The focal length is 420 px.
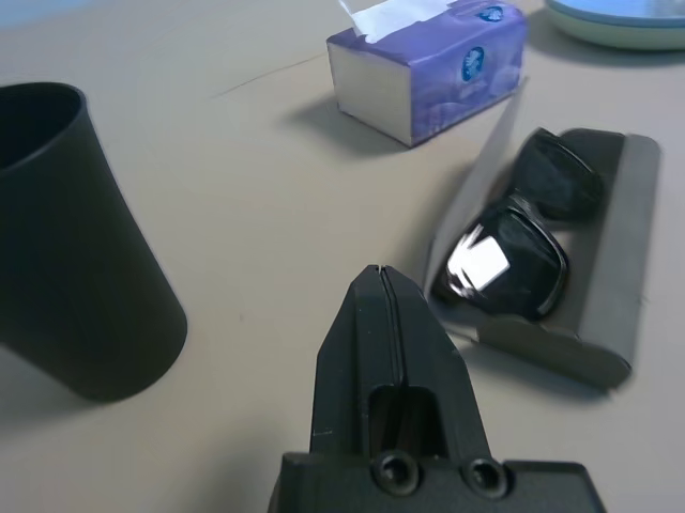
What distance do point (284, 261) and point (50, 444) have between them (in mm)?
144

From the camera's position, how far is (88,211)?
14.2 centimetres

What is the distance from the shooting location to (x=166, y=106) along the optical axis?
433mm

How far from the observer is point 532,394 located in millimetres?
177

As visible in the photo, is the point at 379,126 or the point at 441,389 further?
the point at 379,126

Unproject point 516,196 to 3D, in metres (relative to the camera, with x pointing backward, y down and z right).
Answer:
(-0.232, -0.035, 0.096)

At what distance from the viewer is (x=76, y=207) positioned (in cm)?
13.8

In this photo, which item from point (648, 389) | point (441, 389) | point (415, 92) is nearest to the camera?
point (441, 389)

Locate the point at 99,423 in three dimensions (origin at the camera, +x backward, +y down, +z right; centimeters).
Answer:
(-19.6, 7.8, -11.4)

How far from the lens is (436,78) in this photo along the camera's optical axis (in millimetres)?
286

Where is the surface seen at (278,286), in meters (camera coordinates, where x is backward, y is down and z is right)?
(-0.240, 0.016, -0.036)

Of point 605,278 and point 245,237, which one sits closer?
point 605,278

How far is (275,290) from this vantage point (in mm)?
239

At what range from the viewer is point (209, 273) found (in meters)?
0.256

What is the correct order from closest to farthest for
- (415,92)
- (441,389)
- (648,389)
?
(441,389) → (648,389) → (415,92)

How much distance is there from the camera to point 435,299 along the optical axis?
0.676 ft

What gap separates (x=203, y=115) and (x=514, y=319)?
0.348m

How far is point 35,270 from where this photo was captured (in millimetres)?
138

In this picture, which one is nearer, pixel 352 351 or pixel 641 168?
pixel 352 351

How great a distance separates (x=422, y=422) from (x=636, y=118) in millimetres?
331

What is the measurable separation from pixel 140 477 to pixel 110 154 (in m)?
0.304

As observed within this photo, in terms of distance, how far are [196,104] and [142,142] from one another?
0.235 ft

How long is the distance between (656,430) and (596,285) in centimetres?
5.8
